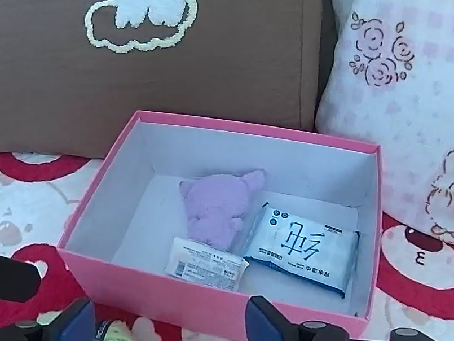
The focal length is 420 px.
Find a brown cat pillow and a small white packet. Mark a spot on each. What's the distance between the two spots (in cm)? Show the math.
Brown cat pillow: at (128, 19), depth ≈ 45.0 cm
Small white packet: at (207, 265), depth ≈ 43.8 cm
Offset in the image plane ≈ 29.2 cm
Depth offset = 45.0 - 43.8 = 1.2 cm
Total distance = √(offset in the image plane² + depth offset²) = √(29.2² + 1.2²) = 29.2 cm
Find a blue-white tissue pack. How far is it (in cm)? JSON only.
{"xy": [303, 253], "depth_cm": 44.0}
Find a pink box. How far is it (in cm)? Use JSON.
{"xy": [156, 301], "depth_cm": 39.3}
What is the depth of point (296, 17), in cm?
38.4
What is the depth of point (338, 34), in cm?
42.1
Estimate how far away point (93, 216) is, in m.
0.439
